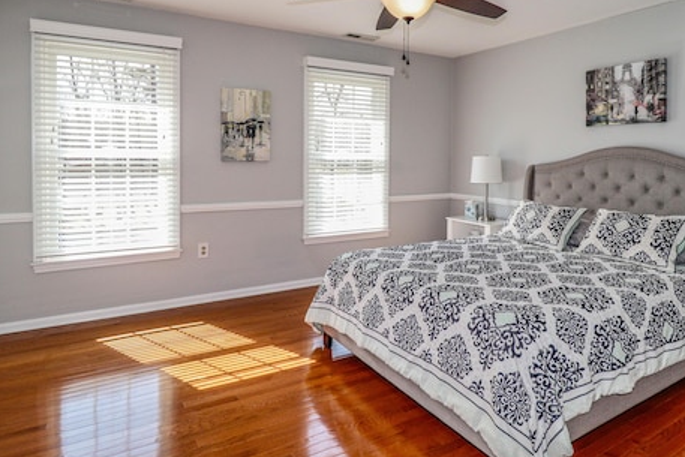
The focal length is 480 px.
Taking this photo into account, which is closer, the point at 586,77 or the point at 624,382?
the point at 624,382

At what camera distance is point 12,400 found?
278 cm

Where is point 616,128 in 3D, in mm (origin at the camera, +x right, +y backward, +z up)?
(2270, -3746, 828)

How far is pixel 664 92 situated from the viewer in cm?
336

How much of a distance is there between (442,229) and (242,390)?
3.47m

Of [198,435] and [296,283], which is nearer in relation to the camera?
[198,435]

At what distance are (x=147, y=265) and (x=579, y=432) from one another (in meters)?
3.46

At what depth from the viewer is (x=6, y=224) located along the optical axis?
3.72m

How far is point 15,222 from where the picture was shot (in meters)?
3.74

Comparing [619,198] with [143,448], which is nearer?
[143,448]

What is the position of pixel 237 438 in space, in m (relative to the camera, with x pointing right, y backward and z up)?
(-0.48, -2.38, -0.98)

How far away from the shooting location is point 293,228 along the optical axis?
4806mm

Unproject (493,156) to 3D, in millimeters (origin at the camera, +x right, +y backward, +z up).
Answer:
(1596, -4886, 758)

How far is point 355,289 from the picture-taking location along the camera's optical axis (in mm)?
2993

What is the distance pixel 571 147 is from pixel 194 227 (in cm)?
344

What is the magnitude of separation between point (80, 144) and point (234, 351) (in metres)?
2.01

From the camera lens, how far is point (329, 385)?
9.42 feet

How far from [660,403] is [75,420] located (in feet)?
9.91

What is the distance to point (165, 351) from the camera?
3.41 m

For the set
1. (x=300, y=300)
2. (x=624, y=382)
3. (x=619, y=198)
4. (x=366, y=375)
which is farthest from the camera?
(x=300, y=300)

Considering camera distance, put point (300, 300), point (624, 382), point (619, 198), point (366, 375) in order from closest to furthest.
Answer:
point (624, 382) < point (366, 375) < point (619, 198) < point (300, 300)

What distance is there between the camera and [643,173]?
11.5 feet

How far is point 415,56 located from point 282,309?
3.08 metres
